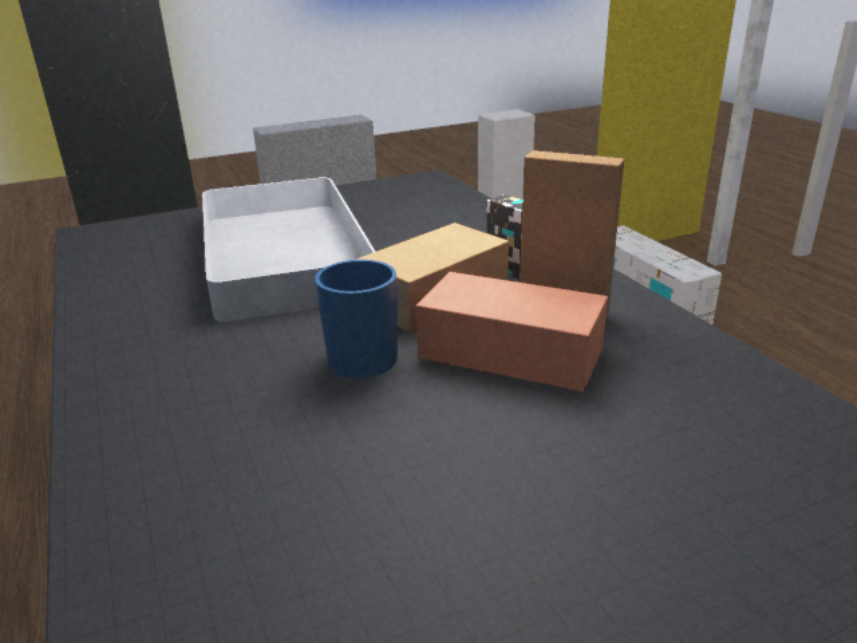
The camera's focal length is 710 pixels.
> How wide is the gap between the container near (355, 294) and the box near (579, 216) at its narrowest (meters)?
roughly 0.15 m
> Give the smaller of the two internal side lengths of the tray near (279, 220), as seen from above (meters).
roughly 0.18 m
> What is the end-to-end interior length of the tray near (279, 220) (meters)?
roughly 0.33 m
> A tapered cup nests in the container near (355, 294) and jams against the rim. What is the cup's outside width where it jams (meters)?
roughly 0.07 m
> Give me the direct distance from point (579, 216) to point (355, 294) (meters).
roughly 0.24 m
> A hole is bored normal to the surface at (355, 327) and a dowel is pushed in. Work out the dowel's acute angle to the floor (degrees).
roughly 2 degrees
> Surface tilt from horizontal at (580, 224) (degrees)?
roughly 90 degrees
